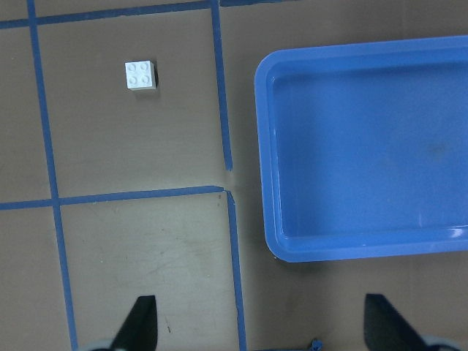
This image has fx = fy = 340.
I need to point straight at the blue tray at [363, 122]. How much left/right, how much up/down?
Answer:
I'd say 15 cm to the right and 10 cm up.
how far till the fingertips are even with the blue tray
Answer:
Estimated 30 cm.
